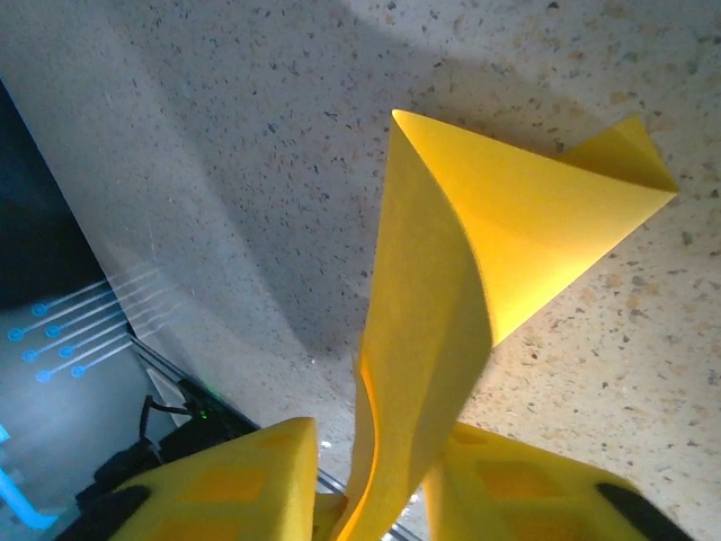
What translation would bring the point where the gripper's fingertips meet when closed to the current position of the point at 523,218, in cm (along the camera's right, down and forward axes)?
(4.0, -4.9, 2.0)

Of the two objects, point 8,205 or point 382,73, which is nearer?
point 382,73

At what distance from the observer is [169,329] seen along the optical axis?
498 millimetres

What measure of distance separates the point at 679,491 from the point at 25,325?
0.760 metres

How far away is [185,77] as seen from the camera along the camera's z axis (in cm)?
22.2

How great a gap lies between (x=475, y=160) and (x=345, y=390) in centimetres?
17.2

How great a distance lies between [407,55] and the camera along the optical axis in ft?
0.420

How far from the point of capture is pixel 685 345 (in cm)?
11.0

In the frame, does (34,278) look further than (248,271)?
Yes

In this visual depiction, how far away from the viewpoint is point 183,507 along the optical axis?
5.9 centimetres

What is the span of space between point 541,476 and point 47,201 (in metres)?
0.746

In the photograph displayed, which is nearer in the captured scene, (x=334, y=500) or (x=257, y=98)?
(x=334, y=500)

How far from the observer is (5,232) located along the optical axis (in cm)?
59.7

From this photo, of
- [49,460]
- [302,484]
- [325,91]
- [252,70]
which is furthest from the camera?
[49,460]

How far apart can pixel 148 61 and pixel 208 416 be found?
0.365 m

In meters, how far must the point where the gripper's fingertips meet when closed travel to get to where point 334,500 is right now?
0.081

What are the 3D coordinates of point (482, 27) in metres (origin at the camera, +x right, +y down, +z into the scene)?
(0.030, -0.062, 0.109)

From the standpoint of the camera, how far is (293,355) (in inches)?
11.17

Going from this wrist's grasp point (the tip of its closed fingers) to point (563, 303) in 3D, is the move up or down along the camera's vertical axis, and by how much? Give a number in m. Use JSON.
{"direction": "up", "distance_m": 0.026}

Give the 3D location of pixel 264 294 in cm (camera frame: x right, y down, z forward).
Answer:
(-6.1, 1.2, 27.3)

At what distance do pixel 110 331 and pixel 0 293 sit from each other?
153 millimetres

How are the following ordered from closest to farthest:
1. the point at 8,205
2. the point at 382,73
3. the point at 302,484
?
the point at 302,484
the point at 382,73
the point at 8,205

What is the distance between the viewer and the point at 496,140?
11.9 centimetres

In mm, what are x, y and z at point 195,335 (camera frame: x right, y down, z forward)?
(-162, 59, 428)

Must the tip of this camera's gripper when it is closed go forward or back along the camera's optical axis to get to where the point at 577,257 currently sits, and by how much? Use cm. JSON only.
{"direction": "forward", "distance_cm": 2.2}

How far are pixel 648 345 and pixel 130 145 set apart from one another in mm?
341

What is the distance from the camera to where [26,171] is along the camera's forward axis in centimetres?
60.5
